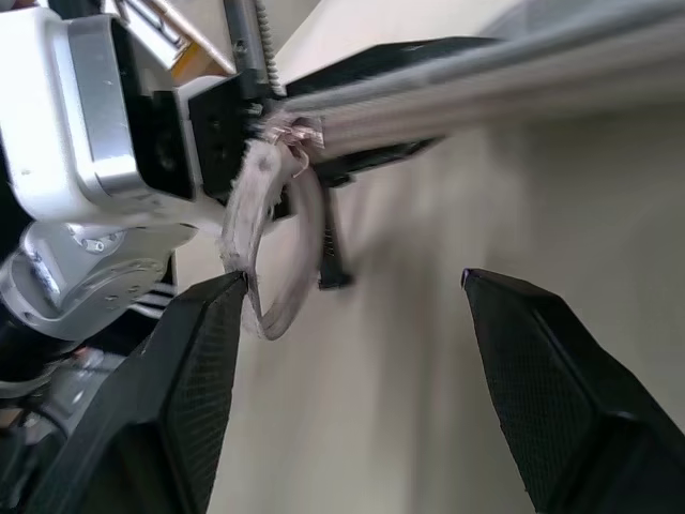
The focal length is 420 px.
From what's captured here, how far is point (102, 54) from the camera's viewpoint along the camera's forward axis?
9.2cm

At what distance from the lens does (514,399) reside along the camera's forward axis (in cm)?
7.6

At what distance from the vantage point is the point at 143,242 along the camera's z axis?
0.199 m

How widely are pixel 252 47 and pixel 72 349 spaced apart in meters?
0.210

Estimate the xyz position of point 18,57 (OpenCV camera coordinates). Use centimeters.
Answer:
(-6.7, -4.2, 8.8)

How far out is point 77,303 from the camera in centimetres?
20.7

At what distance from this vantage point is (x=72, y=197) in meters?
0.091

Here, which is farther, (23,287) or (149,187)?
(23,287)

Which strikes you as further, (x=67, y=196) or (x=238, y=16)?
(x=238, y=16)

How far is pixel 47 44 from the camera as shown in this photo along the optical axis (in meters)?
0.090

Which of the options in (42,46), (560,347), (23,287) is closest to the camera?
(560,347)

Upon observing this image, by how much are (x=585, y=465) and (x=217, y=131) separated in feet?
0.374

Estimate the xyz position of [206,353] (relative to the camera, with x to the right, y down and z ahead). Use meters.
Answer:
(-0.022, 0.016, 0.070)

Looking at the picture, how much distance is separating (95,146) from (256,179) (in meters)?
0.036

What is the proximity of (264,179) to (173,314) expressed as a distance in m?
0.043

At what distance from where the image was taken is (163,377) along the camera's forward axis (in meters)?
0.060

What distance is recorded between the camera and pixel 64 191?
0.090 metres

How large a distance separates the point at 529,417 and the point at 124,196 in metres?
0.095

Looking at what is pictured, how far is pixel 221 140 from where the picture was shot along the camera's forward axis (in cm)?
12.1

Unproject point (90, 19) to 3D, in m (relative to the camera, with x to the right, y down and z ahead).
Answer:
(-0.055, -0.053, 0.093)

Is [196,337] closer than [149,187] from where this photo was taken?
Yes

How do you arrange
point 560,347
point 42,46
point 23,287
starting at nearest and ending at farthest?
point 560,347, point 42,46, point 23,287
